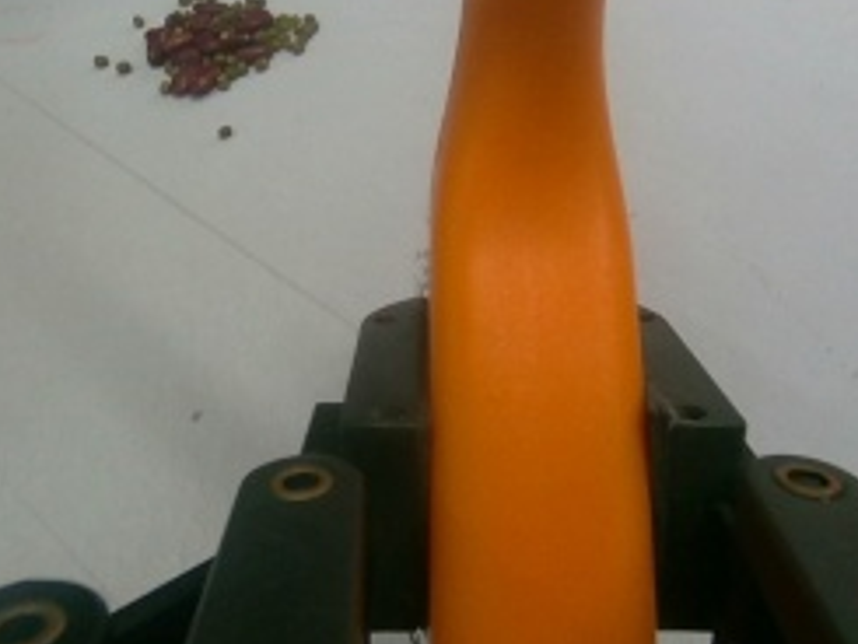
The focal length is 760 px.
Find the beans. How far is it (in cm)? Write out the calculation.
Pixel: (211, 43)
Opposite edges: (148, 43), (306, 43)
Size in the image = 306 - 148 = 158 px
Actual size ≈ 6.2 cm
Distance from the camera = focal length × actual size / size in the image = 760 × 6.2 / 158 = 29.8 cm
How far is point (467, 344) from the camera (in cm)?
8.2
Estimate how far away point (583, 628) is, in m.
0.07
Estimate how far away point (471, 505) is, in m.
0.07
